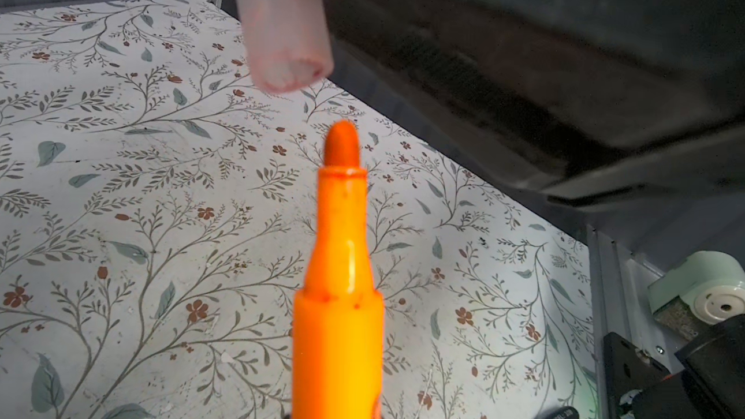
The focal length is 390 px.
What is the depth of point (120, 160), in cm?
34.2
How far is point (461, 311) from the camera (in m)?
0.366
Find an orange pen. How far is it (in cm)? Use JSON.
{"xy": [338, 301], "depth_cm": 5.9}
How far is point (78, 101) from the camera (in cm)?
37.2
